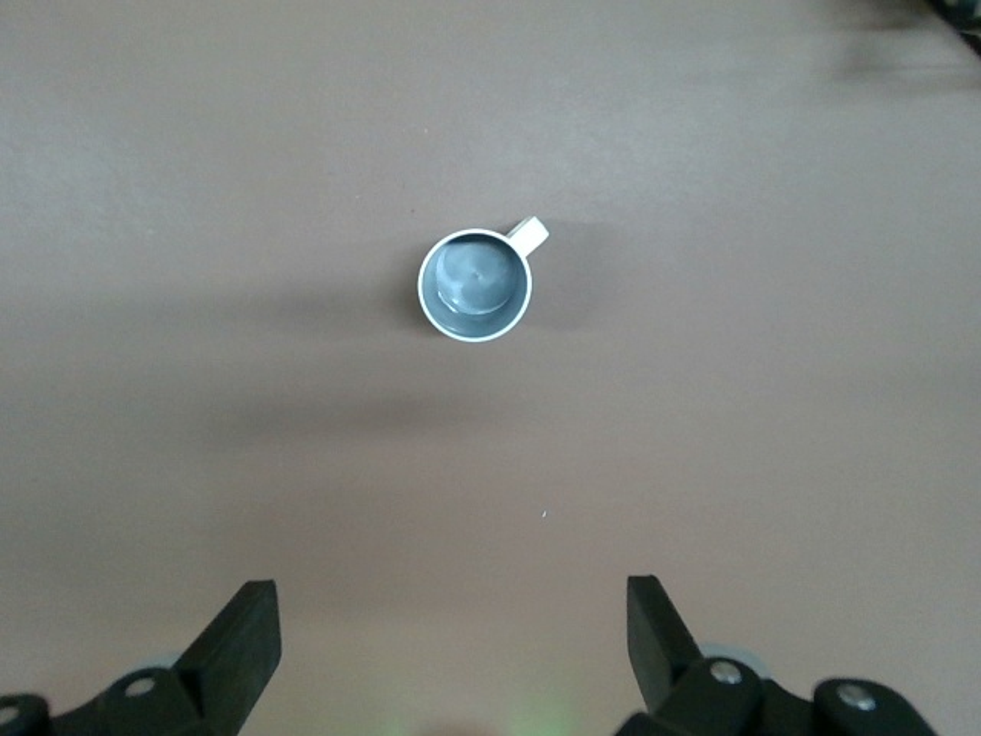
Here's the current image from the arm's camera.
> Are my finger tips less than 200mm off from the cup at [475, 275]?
no
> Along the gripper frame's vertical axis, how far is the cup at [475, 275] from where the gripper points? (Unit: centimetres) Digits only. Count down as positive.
-10
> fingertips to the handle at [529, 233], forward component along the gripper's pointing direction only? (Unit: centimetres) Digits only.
34
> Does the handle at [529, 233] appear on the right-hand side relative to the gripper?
yes
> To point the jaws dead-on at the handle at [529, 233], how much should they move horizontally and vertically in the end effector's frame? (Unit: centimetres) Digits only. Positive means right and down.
[4, -13]
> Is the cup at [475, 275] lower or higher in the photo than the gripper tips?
higher
